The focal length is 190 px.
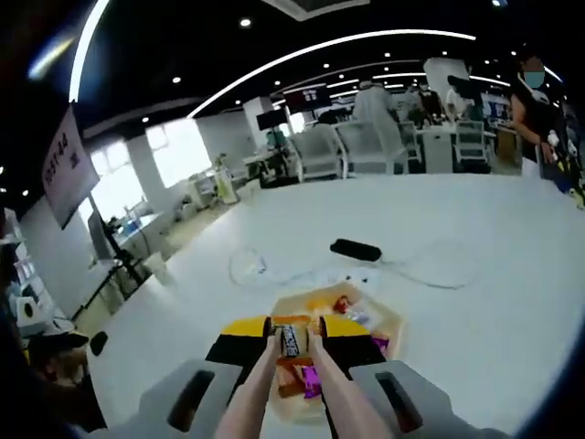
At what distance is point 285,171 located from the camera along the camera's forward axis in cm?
400.1

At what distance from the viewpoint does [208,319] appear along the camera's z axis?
1.104ft

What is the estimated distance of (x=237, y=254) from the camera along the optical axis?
0.54 m

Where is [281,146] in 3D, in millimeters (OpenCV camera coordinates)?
(-304, -1642, 3745)

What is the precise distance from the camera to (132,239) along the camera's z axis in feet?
4.99

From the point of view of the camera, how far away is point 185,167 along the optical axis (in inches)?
168.04

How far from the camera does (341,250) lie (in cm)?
40.2

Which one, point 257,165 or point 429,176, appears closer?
point 429,176

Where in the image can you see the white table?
(475, 274)

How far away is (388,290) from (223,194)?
400.3 cm

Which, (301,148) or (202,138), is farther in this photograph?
(202,138)

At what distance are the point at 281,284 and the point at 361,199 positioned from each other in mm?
395

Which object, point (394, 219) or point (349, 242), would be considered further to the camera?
point (394, 219)

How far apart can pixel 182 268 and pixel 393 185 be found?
0.81 meters

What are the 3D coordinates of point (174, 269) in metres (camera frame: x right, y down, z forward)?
(-0.426, 0.150, 0.570)

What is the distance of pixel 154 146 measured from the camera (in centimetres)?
350.9

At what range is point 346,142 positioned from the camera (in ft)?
5.01

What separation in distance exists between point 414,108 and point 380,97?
4.438 ft
